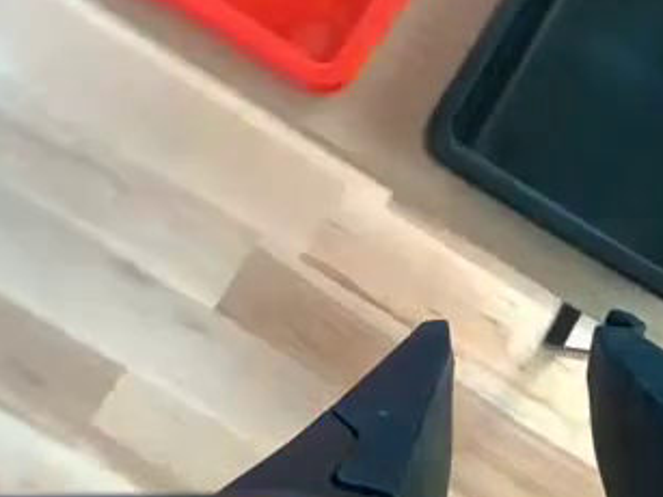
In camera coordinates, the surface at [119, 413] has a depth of 35.9 cm.
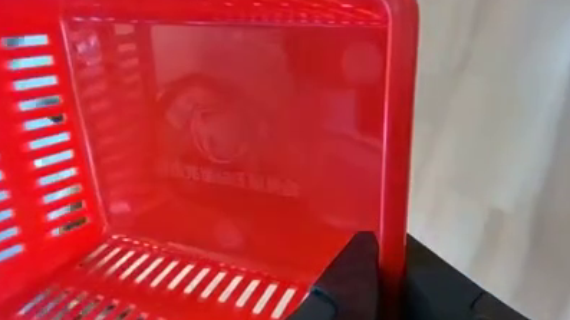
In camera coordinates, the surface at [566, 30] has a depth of 30.2 cm.
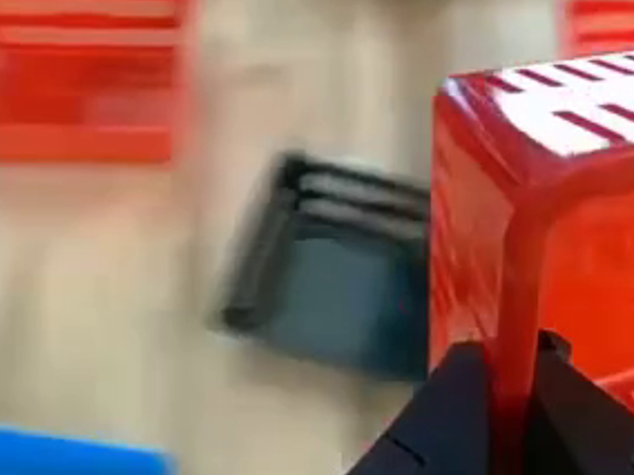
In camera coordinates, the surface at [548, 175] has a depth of 8.0 cm.
